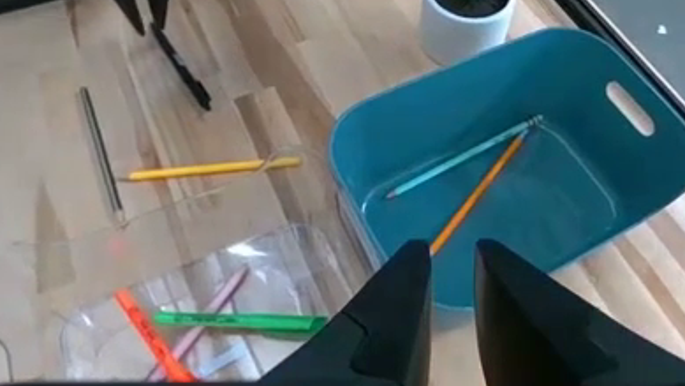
- Is the separation between pixel (x=671, y=51) and the camera under 4000 mm?
(1) Yes
(2) No
- (1) Yes
- Length of the straight line joining pixel (x=206, y=48) and the orange pencil at (x=481, y=187)?
(1) 241 mm
(2) 340 mm
- (2) 340 mm
- Camera distance of pixel (x=131, y=284)?
(1) 513 mm
(2) 114 mm
(3) 242 mm
- (1) 513 mm
- Of the orange pencil at (x=481, y=187) and pixel (x=206, y=48), is the latter farther from the camera?
(1) Yes
(2) No
- (1) Yes
- So how far away from us is pixel (x=215, y=282) in this picture?
(1) 337 mm
(2) 513 mm
- (2) 513 mm
- Which is the closer of the two, pixel (x=573, y=13) or pixel (x=627, y=319)?
(1) pixel (x=573, y=13)
(2) pixel (x=627, y=319)
- (2) pixel (x=627, y=319)
- Can you tell how far pixel (x=64, y=134) is from the camera?
(1) 593 mm
(2) 326 mm
- (1) 593 mm
